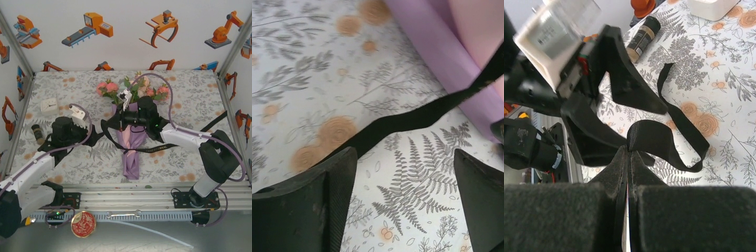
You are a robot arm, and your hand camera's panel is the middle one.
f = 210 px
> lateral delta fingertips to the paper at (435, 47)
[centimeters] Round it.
right by 3 centimeters
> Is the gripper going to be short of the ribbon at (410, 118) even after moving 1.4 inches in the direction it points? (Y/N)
Y
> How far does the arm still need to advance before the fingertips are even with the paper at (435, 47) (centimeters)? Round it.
about 13 centimeters
